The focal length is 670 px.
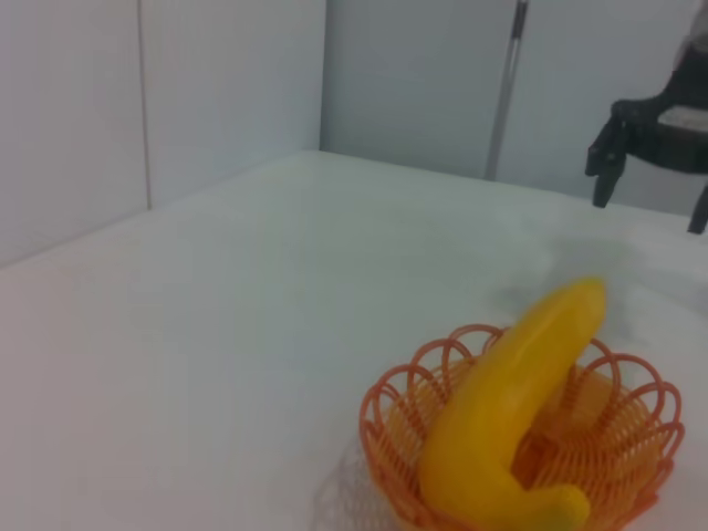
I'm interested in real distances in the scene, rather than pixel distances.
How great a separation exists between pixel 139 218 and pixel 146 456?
0.353 m

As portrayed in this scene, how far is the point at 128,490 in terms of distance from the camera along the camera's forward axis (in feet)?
1.008

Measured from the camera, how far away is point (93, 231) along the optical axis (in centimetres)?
59.5

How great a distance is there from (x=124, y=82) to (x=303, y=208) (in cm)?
21.1

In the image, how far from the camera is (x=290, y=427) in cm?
35.8

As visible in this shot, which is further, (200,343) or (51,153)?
(51,153)

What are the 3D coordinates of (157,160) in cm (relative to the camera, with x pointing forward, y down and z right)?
(65.3, -10.4, -18.2)

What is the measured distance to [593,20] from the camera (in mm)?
823

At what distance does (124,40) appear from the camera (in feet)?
1.902

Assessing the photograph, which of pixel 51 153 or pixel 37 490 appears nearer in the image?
pixel 37 490

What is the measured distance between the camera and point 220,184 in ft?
2.497

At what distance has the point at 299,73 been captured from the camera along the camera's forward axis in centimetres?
88.4

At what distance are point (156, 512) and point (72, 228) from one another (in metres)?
0.341

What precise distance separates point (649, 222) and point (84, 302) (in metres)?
0.580

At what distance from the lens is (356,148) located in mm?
992

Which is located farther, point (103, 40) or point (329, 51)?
point (329, 51)

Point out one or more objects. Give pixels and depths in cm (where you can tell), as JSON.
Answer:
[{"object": "banana", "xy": [511, 415]}, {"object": "basket", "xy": [389, 425], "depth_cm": 30.7}]

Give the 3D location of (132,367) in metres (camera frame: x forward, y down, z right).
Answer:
(0.401, 0.059, -0.127)
